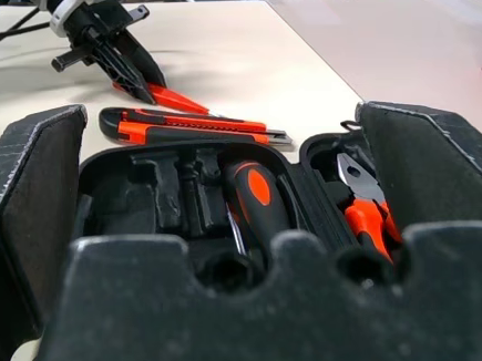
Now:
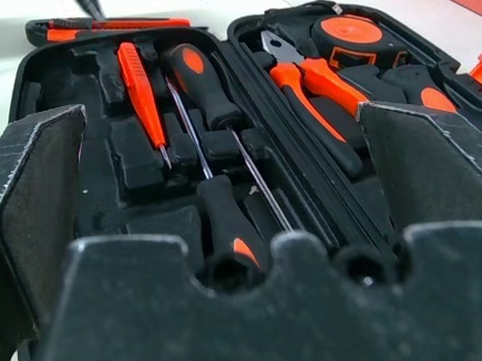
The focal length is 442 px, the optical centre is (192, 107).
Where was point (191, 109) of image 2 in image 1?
[251, 247]
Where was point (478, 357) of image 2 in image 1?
on the gripper
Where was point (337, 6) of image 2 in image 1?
hidden
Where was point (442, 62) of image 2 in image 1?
out of view
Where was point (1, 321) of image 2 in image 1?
on the gripper
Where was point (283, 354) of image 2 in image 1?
on the gripper
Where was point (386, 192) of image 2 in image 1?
on the gripper
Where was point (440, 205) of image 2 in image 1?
on the gripper
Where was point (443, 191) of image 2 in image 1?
on the gripper
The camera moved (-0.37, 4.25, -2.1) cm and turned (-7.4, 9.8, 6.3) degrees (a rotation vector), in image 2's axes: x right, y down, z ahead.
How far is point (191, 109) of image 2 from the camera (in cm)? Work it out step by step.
In image 1: (251, 247)
Lens distortion: small
Corrected for the turn = (251, 247) rotated by (7.4, -9.8, -6.3) degrees = (186, 182)
Shift in y = 182 − 109 = 73 px
Pixels from centre = 182 − 107 = 75 px
Depth = (focal length × move down − pixels from centre × move ahead) / shift = (442 × 4.25 − 75 × (-2.1)) / 73 = (1878.5 − (-157.5)) / 73 = 2036 / 73 = 27.9 cm
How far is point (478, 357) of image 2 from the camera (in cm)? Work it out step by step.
In image 1: it moves with the camera, so can't triangulate
Depth by eye ≈ 3.7 cm
